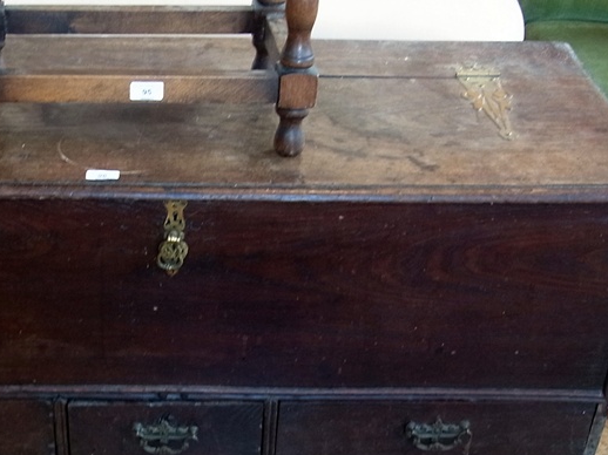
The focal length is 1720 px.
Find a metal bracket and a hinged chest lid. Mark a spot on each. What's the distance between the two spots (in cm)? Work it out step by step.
Metal bracket: at (487, 95), depth ~ 257.5 cm
Hinged chest lid: at (166, 148), depth ~ 243.1 cm
Difference in the image plane ~ 49.2 cm
Depth difference = 257.5 - 243.1 = 14.4 cm
Distance = sqrt(difference in the image plane**2 + depth difference**2) = sqrt(49.2**2 + 14.4**2) = 51.3 cm
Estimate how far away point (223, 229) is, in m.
2.368
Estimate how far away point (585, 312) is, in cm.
244.7
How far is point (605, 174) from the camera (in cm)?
237.6
